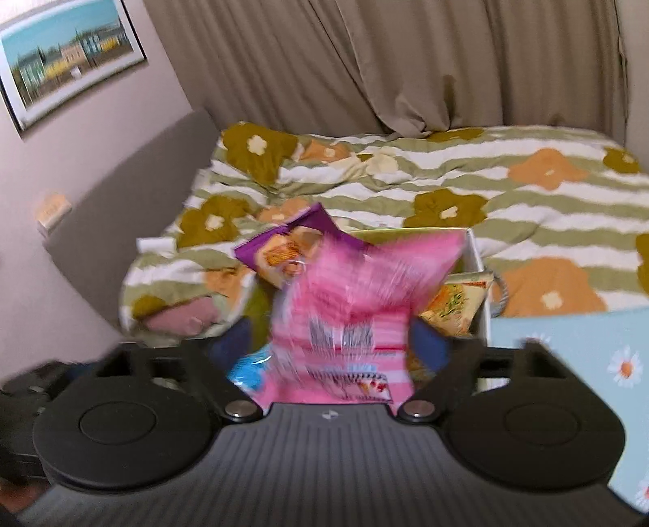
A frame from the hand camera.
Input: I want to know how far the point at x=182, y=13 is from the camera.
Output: 40.2in
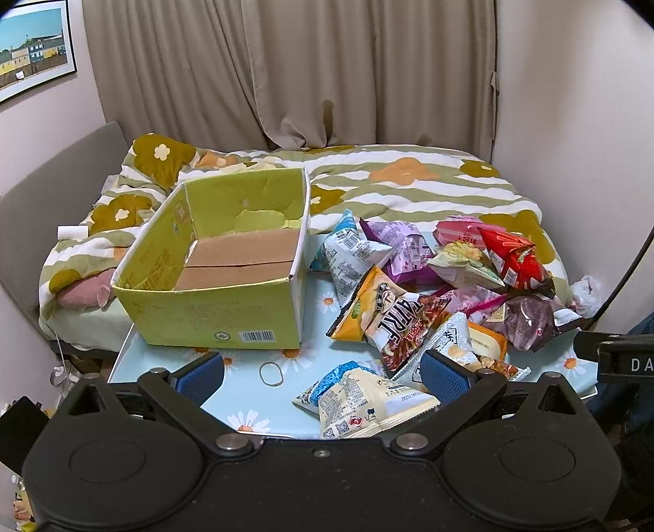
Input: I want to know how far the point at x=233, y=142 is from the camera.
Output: 60.1in
